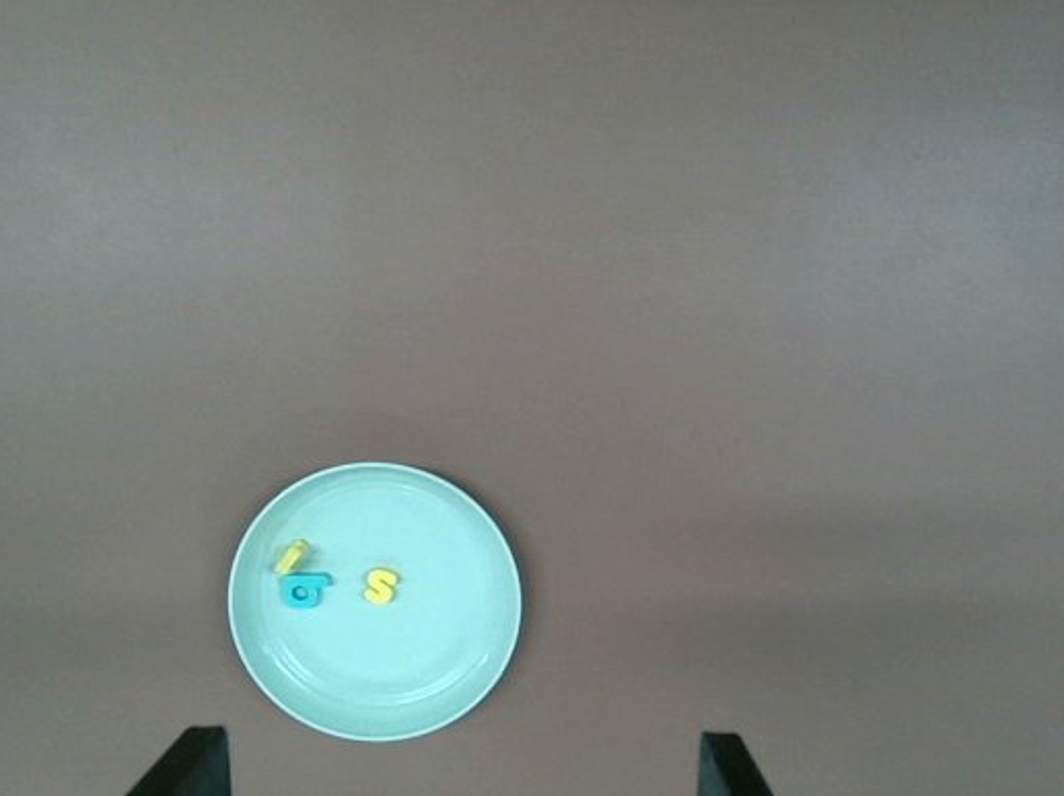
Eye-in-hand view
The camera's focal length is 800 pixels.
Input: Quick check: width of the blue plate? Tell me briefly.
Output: My estimate is 198 mm.
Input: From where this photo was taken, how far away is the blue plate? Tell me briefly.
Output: About 570 mm.
